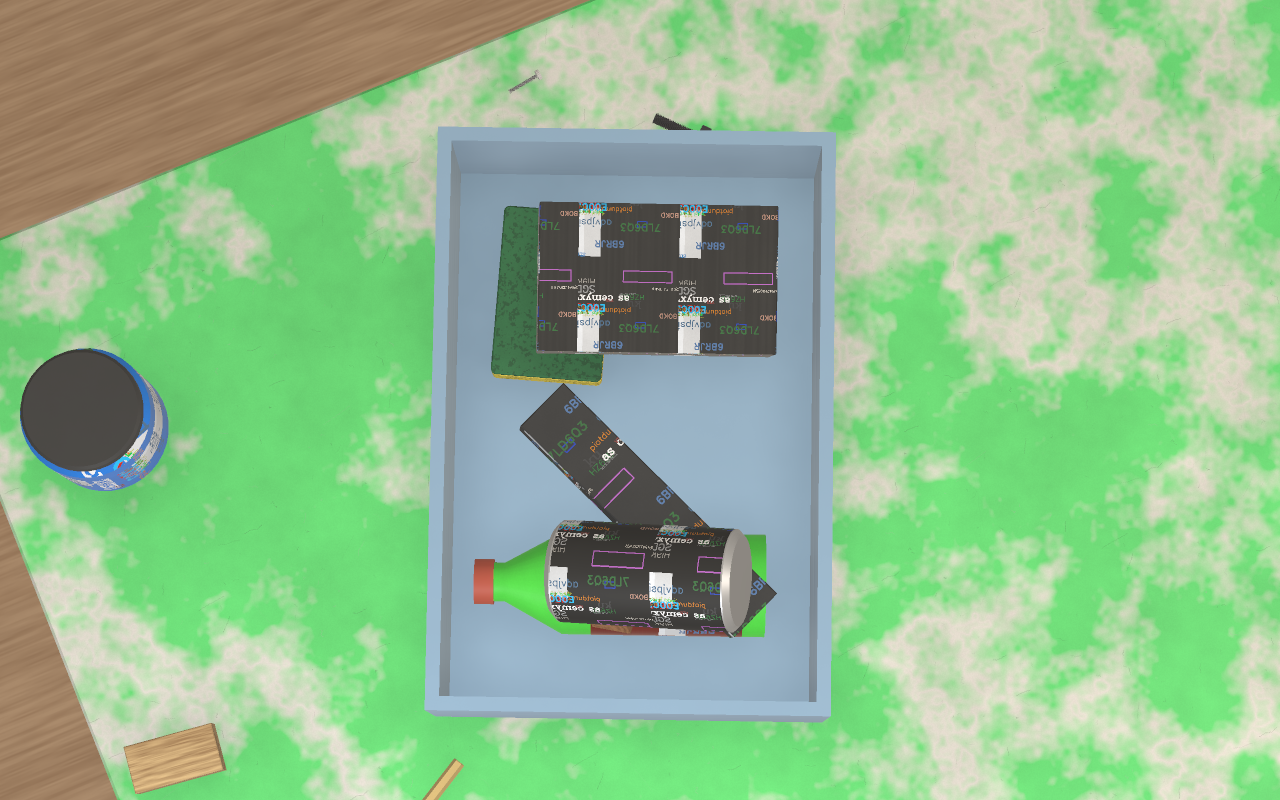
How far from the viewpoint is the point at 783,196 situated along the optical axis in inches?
96.75

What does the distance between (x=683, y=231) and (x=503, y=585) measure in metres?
0.263

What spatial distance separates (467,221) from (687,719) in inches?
14.64

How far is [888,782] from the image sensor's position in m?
2.412

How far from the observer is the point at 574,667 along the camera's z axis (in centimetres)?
241.9

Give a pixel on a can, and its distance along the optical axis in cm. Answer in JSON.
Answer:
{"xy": [648, 575], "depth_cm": 226.5}

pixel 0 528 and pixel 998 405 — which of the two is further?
pixel 0 528

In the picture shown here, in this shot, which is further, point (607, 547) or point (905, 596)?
point (905, 596)

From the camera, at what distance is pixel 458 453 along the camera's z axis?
2.437m

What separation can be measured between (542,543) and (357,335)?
7.84 inches

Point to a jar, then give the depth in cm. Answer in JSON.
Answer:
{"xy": [94, 419], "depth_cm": 232.7}

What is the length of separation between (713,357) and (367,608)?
11.41 inches

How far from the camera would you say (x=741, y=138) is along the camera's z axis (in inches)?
92.27

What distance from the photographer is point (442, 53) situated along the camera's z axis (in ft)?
10.722

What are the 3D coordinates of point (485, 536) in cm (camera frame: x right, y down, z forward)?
(-10.5, 9.2, 243.0)

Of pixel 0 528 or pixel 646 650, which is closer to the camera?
pixel 646 650

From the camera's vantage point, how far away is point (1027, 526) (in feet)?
7.980

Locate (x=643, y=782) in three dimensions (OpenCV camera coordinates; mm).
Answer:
(2, 257, 2412)

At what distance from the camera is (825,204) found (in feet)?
7.671
